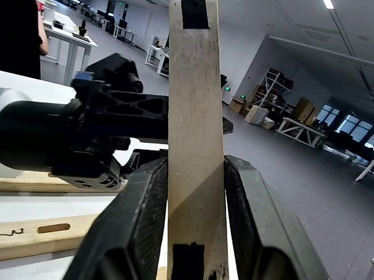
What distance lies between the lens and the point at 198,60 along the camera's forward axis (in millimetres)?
114

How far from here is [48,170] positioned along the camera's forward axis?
139mm

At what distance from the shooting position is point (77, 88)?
0.449 feet

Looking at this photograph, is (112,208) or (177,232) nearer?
(112,208)

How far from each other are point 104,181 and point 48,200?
19.4 centimetres

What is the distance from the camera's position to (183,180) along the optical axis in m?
0.093

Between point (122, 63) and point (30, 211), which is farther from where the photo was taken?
point (30, 211)

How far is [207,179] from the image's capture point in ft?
0.307

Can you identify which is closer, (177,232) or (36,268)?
(177,232)

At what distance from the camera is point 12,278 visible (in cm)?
18.0

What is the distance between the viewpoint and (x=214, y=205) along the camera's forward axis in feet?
0.295

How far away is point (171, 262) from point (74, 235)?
192 mm

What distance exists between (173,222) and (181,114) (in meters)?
0.056

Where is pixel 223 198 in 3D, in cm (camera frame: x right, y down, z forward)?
(1.8, 2.9, 9.1)

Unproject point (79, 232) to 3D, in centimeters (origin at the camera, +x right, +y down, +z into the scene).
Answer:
(-12.9, 11.2, 22.4)

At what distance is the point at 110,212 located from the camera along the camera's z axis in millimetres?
58

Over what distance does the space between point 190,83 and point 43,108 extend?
11.1cm

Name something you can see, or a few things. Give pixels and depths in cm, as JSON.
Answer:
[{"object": "slat", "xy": [196, 86], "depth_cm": 10.9}]
